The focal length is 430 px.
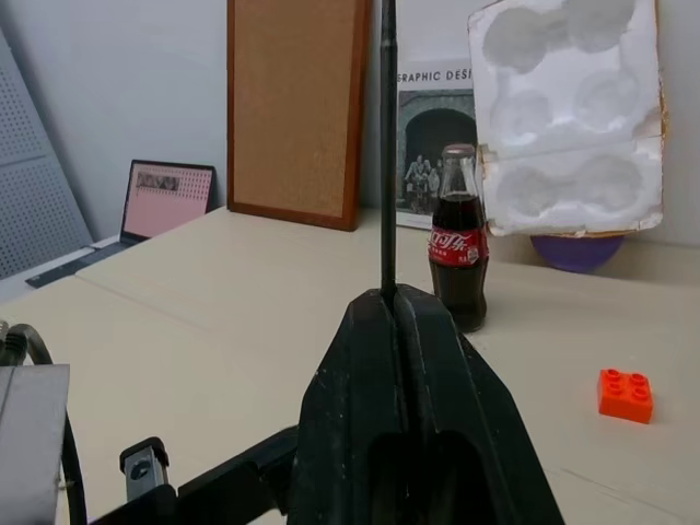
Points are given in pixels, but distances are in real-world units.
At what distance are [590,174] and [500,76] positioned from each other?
154 millimetres

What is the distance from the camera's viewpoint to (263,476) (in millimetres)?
123

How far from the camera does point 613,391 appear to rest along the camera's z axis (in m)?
0.310

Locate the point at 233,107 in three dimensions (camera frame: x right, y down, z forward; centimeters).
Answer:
(-21.0, -29.4, 79.7)

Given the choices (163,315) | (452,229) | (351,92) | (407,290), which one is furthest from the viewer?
(351,92)

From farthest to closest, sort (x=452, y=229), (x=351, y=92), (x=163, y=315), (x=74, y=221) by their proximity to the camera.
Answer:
(x=74, y=221), (x=351, y=92), (x=163, y=315), (x=452, y=229)

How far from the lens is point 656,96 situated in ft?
1.314

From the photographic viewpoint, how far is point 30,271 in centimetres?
107.0

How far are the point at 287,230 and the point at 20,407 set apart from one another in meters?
0.634

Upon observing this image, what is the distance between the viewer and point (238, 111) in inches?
31.12

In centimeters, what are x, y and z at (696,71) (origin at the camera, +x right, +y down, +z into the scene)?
(37.4, -20.7, 45.3)

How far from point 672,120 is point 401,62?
350mm

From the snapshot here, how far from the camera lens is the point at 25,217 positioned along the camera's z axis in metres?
1.285

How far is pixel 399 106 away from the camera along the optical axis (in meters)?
0.638

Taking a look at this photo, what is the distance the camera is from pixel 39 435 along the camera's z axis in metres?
0.089

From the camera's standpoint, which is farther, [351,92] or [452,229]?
[351,92]

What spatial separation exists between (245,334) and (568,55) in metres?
0.461

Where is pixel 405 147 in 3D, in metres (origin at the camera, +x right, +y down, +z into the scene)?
(0.089, -0.176, 0.638)

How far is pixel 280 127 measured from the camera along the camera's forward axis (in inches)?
29.01

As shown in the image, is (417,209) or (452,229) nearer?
(452,229)

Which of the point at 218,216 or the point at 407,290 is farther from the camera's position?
the point at 218,216

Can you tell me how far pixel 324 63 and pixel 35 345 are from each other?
65.0 cm

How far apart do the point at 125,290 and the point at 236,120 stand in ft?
1.260
